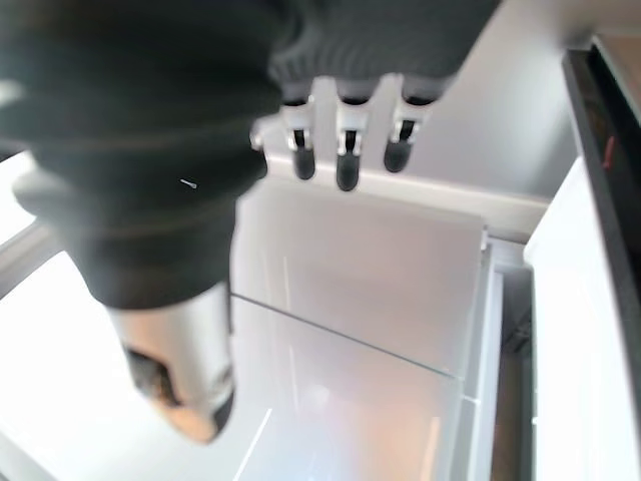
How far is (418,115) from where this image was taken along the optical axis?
14.3 cm

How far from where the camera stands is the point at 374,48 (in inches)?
2.56

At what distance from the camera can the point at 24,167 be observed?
0.053 m

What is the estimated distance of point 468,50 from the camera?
0.077 meters

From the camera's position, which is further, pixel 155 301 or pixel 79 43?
pixel 155 301

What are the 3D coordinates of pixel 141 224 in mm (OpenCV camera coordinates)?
(-30, -6, 57)

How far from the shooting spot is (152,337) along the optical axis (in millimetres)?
72

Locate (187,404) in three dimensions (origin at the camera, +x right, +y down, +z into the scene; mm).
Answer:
(-32, 40, 85)

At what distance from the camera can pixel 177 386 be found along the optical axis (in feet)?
0.264

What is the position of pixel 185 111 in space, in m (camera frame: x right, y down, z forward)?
(-0.019, -0.022, 0.049)

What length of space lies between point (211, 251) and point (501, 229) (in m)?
1.084

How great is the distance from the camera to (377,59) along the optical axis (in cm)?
6.8

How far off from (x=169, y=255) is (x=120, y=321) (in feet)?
0.071

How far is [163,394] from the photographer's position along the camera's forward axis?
8.2 centimetres

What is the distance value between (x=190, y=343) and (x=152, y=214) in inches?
1.34

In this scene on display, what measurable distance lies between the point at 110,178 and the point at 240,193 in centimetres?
2.3

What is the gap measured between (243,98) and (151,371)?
66 mm

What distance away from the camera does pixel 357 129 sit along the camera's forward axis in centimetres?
16.9

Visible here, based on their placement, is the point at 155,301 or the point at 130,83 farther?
the point at 155,301
